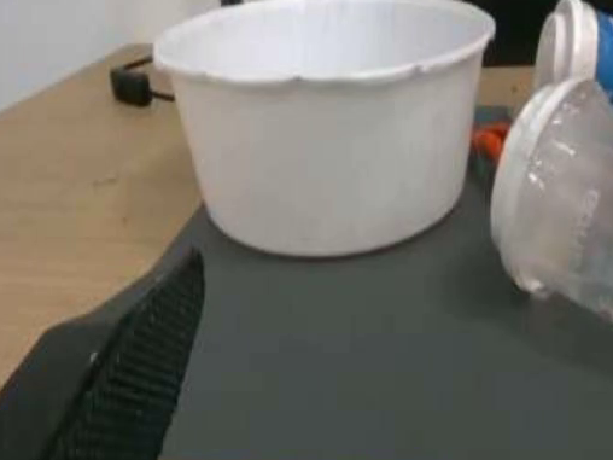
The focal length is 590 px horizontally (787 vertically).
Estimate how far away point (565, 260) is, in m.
0.269
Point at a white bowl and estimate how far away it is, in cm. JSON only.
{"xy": [328, 105], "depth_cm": 31.0}
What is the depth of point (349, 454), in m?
0.236
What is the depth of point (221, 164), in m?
0.344
